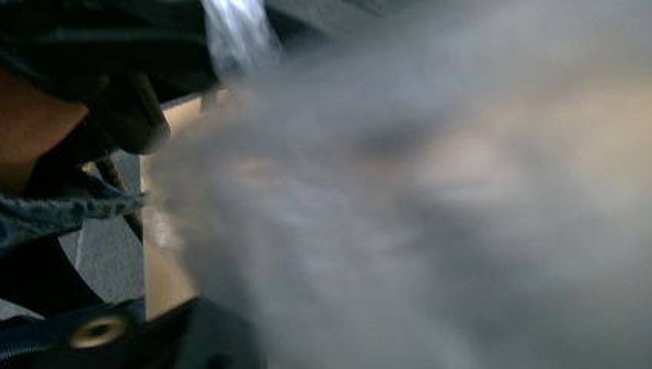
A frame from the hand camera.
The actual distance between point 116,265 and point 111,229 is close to 169 millimetres.
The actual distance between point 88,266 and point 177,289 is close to 1226 millimetres.
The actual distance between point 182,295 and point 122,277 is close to 1108 millimetres.
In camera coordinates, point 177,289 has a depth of 281 millimetres.
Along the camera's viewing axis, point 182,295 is 278 millimetres out.
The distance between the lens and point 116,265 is 1213 millimetres.
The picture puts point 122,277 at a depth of 1178 millimetres.
